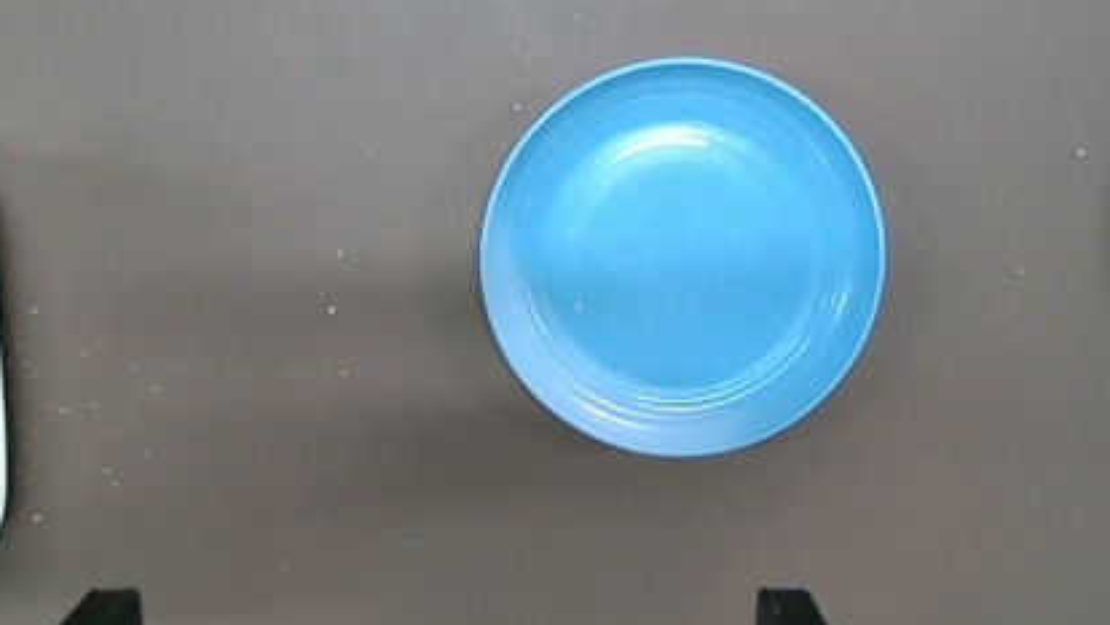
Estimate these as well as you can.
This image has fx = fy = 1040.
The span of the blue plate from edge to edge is 198 mm.
